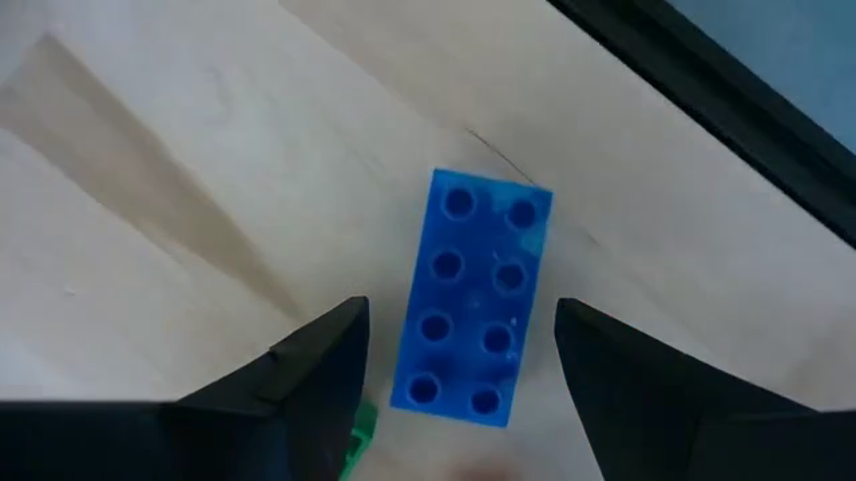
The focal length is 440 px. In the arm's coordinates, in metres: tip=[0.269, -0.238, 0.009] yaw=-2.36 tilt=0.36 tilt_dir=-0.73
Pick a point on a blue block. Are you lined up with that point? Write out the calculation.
Blue block: at (475, 297)
Spot straight below the gripper: (469, 318)
Offset right in the picture ~ 0.001 m
Offset up in the picture ~ 0.006 m
Picture right, in the arm's axes = (cos(yaw), sin(yaw)) = (cos(-2.36), sin(-2.36)) = (-0.710, -0.704)
Picture up, in the arm's axes = (-sin(yaw), cos(yaw)) = (0.704, -0.710)
Move = offset right * picture right + offset up * picture up = 0.001 * (-0.710, -0.704) + 0.006 * (0.704, -0.710) = (0.004, -0.005) m
Goal = tip + move = (0.269, -0.238) + (0.004, -0.005) = (0.273, -0.243) m
Distance to move = sqrt(0.004**2 + (-0.005)**2) = 0.006 m
Lined up (within 0.02 m)? 0.006 < 0.02, so yes
